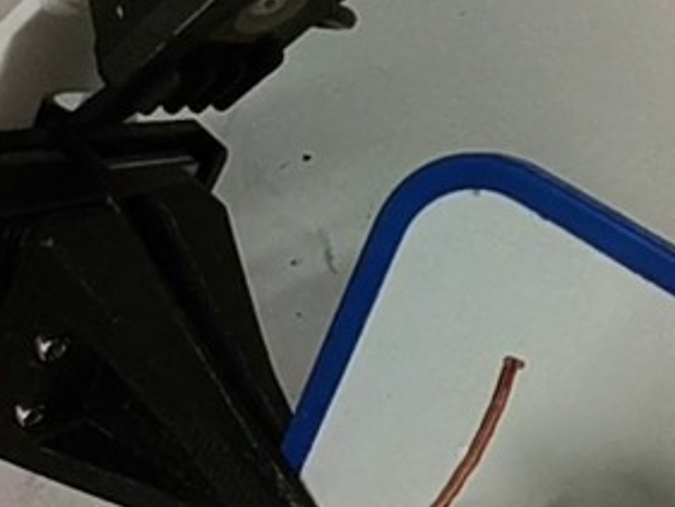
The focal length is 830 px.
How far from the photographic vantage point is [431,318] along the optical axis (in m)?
0.133

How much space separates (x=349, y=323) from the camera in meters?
0.143

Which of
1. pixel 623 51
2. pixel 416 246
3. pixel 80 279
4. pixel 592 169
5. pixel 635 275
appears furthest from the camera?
pixel 623 51

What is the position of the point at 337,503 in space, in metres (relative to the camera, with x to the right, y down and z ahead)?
(-0.001, 0.047, 0.150)

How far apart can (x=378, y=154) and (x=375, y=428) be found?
0.292 metres

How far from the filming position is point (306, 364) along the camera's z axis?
0.338 metres

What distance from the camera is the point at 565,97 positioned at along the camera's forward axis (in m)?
0.453

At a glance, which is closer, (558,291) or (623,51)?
(558,291)

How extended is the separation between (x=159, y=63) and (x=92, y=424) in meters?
0.084

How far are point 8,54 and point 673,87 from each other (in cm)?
41.1

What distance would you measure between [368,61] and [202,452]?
357mm

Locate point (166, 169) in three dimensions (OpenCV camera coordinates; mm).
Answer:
(-39, -19, 187)

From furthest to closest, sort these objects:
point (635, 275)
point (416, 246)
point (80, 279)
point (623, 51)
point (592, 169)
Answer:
1. point (623, 51)
2. point (592, 169)
3. point (80, 279)
4. point (416, 246)
5. point (635, 275)

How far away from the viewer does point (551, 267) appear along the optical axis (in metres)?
0.120

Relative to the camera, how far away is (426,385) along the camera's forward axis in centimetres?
13.6

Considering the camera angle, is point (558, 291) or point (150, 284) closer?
point (558, 291)

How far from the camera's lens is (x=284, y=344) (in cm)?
34.6

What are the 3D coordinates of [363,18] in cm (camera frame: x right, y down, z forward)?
(1.5, -14.7, 50.5)

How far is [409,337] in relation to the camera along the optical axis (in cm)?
13.6

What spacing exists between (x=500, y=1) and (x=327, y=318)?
27.7 cm

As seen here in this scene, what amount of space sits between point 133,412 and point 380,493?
0.063m

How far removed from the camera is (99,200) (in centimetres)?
16.4

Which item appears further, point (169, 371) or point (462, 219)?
point (169, 371)
